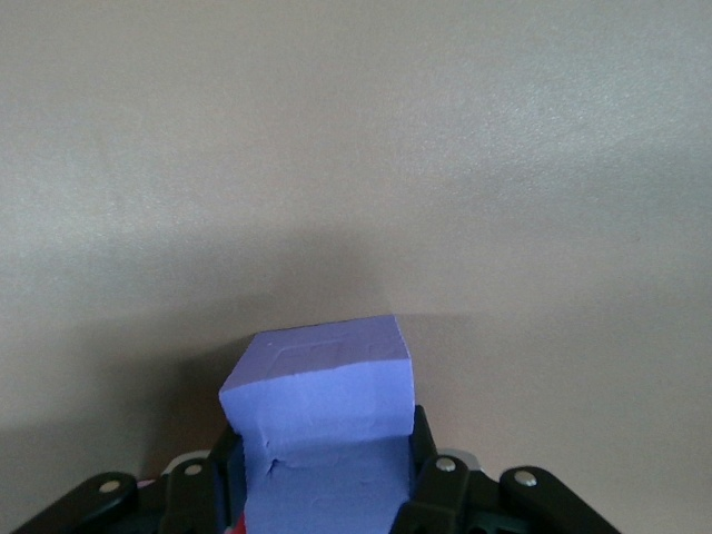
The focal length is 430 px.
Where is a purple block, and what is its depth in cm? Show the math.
Pixel: (317, 399)
Endpoints: (244, 442), (411, 420)
Size in the image = sqrt((411 - 244)^2 + (442 - 420)^2) = 168 px
Real size ≈ 5.3 cm
Depth = focal length * real size / size in the image = 430 * 5.3 / 168 = 13.6 cm
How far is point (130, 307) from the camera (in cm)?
19.1
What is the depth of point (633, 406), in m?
0.189
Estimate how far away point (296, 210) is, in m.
0.181
